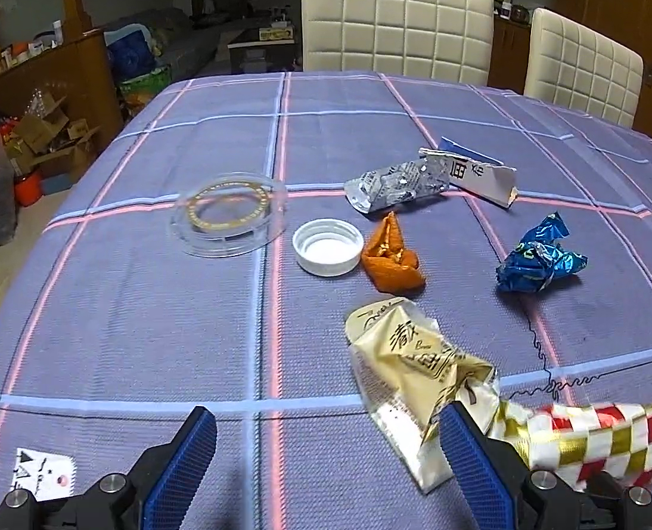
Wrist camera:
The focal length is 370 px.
Range to the spot at pixel column 173, row 510? -> around 7.0 centimetres
the depth at the spot at pixel column 312, row 389? -> around 15.7 centimetres
What's the distance to the spot at pixel column 286, row 434 from the camera position? -> around 14.1 centimetres
What's the distance to the spot at pixel column 424, row 22 from the camera position? -> around 60.9 centimetres
Depth ordering question: the spot at pixel column 33, row 381 in front of the spot at pixel column 342, row 201 relative to the camera? Reply YES or NO. -> YES
